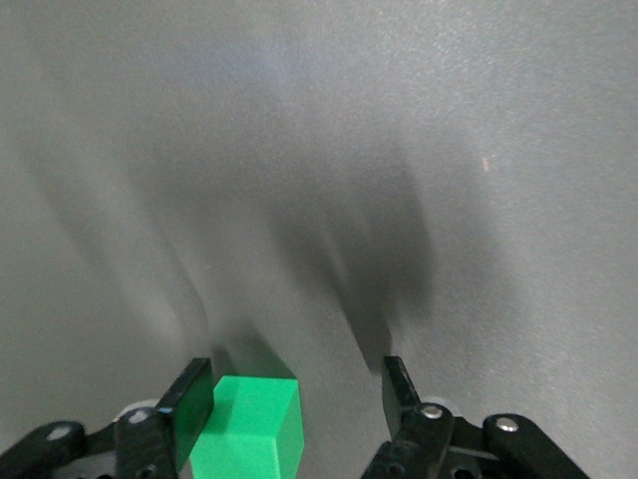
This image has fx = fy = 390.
<question>For this image, determine the depth of the green cube located at (250, 428).</question>
<answer>Approximately 13.7 centimetres</answer>
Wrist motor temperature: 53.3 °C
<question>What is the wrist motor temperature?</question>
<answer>The wrist motor temperature is 53.3 °C.</answer>
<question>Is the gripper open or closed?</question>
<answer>The gripper is open, with a gap between its two fingers.</answer>
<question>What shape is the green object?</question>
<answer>A cube or block</answer>
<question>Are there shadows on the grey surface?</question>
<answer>Yes, there are dark, blurry shadows on the grey surface.</answer>
<question>From where this photo was taken, how far away is pixel (392, 414)?</question>
<answer>Approximately 13.2 centimetres</answer>
